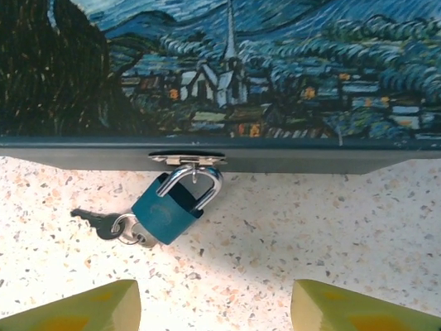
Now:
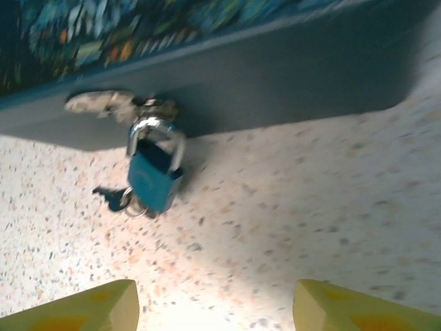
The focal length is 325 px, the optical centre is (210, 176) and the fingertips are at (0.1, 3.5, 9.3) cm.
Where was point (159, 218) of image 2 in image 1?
[154, 247]
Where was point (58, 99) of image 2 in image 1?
[150, 151]
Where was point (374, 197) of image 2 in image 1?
[351, 239]
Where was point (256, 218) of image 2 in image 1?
[255, 252]
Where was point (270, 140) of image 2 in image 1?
[271, 184]
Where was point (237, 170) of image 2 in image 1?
[239, 207]
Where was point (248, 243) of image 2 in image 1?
[247, 273]
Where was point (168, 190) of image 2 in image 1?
[186, 226]
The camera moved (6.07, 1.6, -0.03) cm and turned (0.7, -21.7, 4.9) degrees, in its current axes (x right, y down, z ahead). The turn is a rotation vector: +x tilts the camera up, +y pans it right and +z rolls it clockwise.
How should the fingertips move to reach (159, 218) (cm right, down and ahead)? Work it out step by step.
Match in image 1: (154, 247)
Lens distortion: small
Without the rotation = (154, 247) rotated by (-0.7, 21.7, -4.9) degrees = (285, 251)
Parallax in x = 285 - 159 = 126 px
Pixels from centre = 285 - 210 = 75 px
Depth = (focal length × move right - pixels from centre × move ahead) / parallax = (325 × 6.07 - 75 × (-0.03)) / 126 = (1972.75 - (-2.25)) / 126 = 1975 / 126 = 15.7 cm
Right of the camera = (x - centre x) × depth / focal length = (159 - 210) × 15.7 / 325 = -2.5 cm
Down from the camera = (y - centre y) × depth / focal length = (218 - 176) × 15.7 / 325 = 2.0 cm
From the fingertips = (right, down, depth) - fingertips = (-2.5, 2.0, 15.7) - (0.1, 3.5, 9.3) = (-2.6, -1.5, 6.4) cm
Between the fingers? no
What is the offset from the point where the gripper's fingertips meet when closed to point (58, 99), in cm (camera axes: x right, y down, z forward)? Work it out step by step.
Match in image 1: (150, 151)
Lens distortion: small
Without the rotation = (150, 151) rotated by (-0.7, 21.7, -4.9) degrees = (273, 155)
Parallax in x = 273 - 58 = 215 px
Pixels from centre = 273 - 210 = 63 px
Depth = (focal length × move right - pixels from centre × move ahead) / parallax = (325 × 6.07 - 63 × (-0.03)) / 215 = (1972.75 - (-1.89)) / 215 = 1974.64 / 215 = 9.2 cm
Right of the camera = (x - centre x) × depth / focal length = (58 - 210) × 9.2 / 325 = -4.3 cm
Down from the camera = (y - centre y) × depth / focal length = (99 - 176) × 9.2 / 325 = -2.2 cm
From the fingertips = (right, down, depth) - fingertips = (-4.3, -2.2, 9.2) - (0.1, 3.5, 9.3) = (-4.4, -5.7, -0.1) cm
Between the fingers? no
